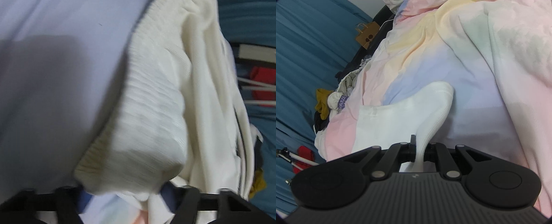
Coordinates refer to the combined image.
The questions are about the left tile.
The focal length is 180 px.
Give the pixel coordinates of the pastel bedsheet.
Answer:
(20, 44)

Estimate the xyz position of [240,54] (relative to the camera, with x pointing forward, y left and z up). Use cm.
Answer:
(98.2, -66.7, 40.0)

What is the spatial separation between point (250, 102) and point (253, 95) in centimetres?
19.2

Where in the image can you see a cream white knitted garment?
(156, 105)

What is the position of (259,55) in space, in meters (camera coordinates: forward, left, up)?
(0.912, -0.790, 0.405)

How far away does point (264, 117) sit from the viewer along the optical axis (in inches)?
49.20

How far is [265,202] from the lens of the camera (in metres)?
1.258

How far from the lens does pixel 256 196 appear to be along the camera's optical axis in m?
1.331

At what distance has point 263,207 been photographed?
126.8cm

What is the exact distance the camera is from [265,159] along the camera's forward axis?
1269mm

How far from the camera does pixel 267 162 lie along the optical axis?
1256mm

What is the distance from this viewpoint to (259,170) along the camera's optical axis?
3.695ft

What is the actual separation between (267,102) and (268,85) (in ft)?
0.431

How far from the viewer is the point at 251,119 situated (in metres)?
1.332
